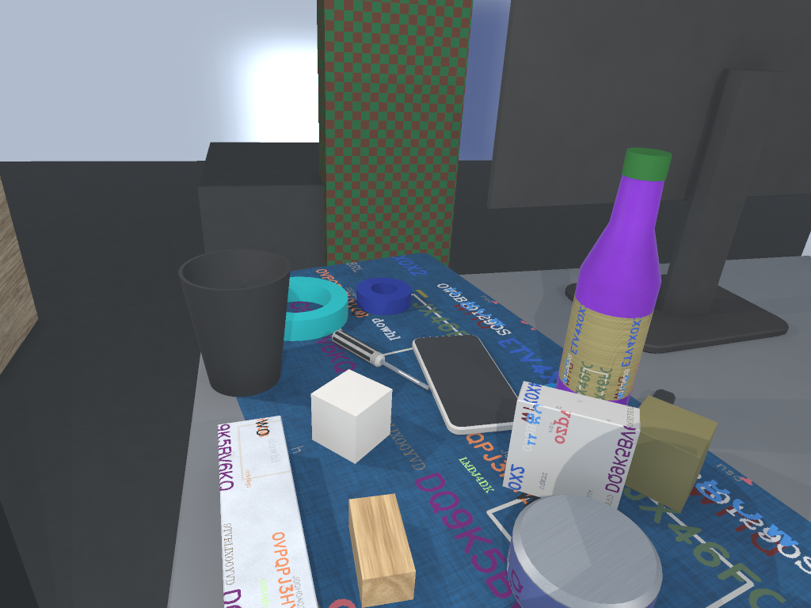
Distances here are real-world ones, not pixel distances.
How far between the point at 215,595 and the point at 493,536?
0.579 feet

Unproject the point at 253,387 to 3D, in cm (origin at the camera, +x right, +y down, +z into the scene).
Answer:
(-13.4, 7.4, 49.5)

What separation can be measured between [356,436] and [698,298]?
18.32 inches

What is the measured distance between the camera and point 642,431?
1.312 ft

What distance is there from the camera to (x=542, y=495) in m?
0.41

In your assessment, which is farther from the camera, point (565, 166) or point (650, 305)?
point (565, 166)

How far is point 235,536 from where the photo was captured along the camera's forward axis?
0.32 m

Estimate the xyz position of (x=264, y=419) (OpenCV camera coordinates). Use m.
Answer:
(-0.103, 0.085, 0.413)

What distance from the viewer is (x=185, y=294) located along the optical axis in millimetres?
459

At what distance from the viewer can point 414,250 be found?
1.90 meters

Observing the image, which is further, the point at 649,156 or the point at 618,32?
the point at 618,32

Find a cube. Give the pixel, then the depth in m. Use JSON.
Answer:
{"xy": [668, 452], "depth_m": 0.392}

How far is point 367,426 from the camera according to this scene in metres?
0.43

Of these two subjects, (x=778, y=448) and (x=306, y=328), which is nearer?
(x=778, y=448)

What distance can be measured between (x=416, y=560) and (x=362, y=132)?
1.50m

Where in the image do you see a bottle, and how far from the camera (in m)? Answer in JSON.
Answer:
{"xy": [617, 287], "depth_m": 0.410}

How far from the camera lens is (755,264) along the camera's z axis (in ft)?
2.85

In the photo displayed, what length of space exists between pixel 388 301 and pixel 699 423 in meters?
0.34

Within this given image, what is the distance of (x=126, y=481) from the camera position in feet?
4.69
